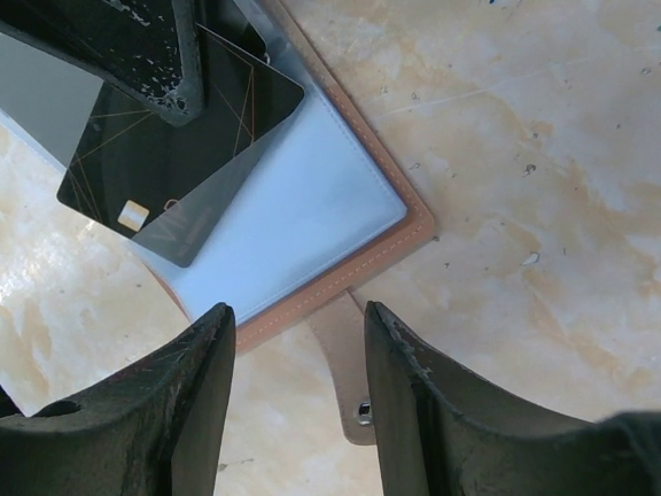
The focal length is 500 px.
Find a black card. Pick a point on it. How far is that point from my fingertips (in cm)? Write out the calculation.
Where the fingertips would meet: pixel (299, 313), depth: about 14.9 cm
Black card: pixel (145, 161), depth: about 16.9 cm
Ahead = object depth - fingertip depth = 16.9 - 14.9 = 2.0 cm
Right of the fingertips: about -5.3 cm
Down from the fingertips: about -4.9 cm
Total distance = sqrt(ahead^2 + right^2 + down^2) = sqrt(2.0^2 + (-5.3)^2 + (-4.9)^2) = 7.5 cm
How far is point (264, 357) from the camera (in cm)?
20.3
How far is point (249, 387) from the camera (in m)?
0.210
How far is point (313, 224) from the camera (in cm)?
16.8
